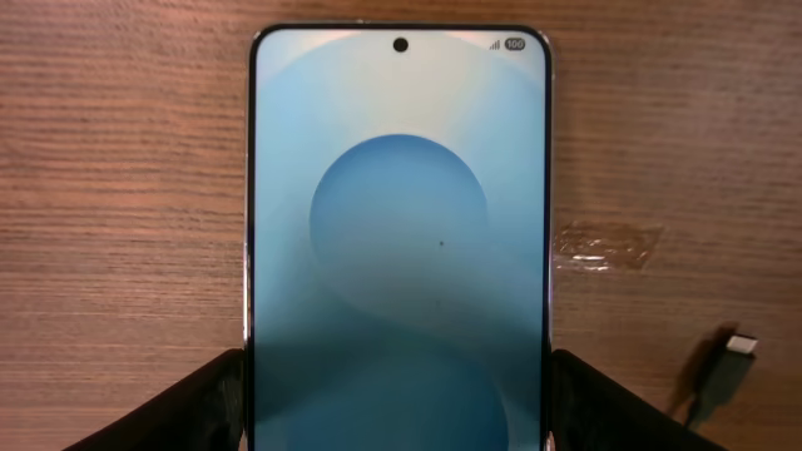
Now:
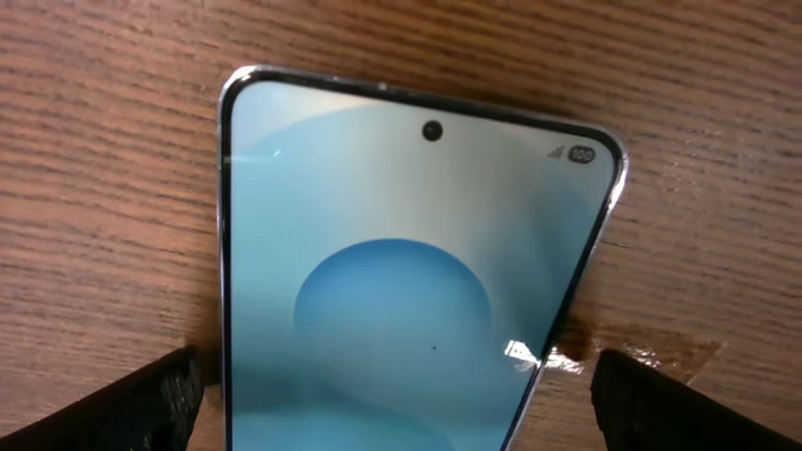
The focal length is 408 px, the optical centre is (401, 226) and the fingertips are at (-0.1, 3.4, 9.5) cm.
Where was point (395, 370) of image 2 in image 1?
[406, 277]
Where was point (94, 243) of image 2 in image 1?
[186, 217]
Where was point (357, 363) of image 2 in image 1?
[378, 275]
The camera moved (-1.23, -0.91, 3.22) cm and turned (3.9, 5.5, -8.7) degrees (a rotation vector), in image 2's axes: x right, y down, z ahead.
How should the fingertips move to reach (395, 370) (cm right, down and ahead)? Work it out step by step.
In image 1: (406, 277)
Lens distortion: small
Corrected for the turn = (406, 277) rotated by (-3.9, -5.5, 8.7) degrees = (357, 303)
Disparity in y = 303 - 370 = -67 px
Pixels from centre = 303 - 226 = 77 px
Depth = (focal length · move down - pixels from centre · move ahead) / disparity = (408 · (-0.91) - 77 · 3.22) / (-67) = (-371.28 - 247.94) / (-67) = -619.22 / (-67) = 9.2 cm
Right of the camera = (x - centre x) · depth / focal length = (395 - 401) · 9.2 / 408 = -0.1 cm
Down from the camera = (y - centre y) · depth / focal length = (370 - 226) · 9.2 / 408 = 3.2 cm
Offset = (right, down, depth) - fingertips = (-0.1, 3.2, 9.2) - (-0.1, 3.4, 9.5) = (0.0, -0.2, -0.3) cm
Would closing now pinch that exact spot? yes
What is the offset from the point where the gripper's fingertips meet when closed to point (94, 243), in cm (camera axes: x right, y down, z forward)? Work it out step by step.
In image 1: (186, 217)
Lens distortion: small
Corrected for the turn = (186, 217) rotated by (-3.9, -5.5, 8.7) degrees = (136, 208)
Disparity in x = 136 - 94 = 42 px
Pixels from centre = 136 - 401 = -265 px
Depth = (focal length · move right - pixels from centre · move ahead) / disparity = (408 · (-1.23) - (-265) · 3.22) / 42 = (-501.84 - (-853.3)) / 42 = 351.46 / 42 = 8.4 cm
Right of the camera = (x - centre x) · depth / focal length = (94 - 401) · 8.4 / 408 = -6.3 cm
Down from the camera = (y - centre y) · depth / focal length = (243 - 226) · 8.4 / 408 = 0.4 cm
Offset = (right, down, depth) - fingertips = (-6.3, 0.4, 8.4) - (-0.1, 3.4, 9.5) = (-6.2, -3.0, -1.1) cm
Would closing now pinch that exact spot? no
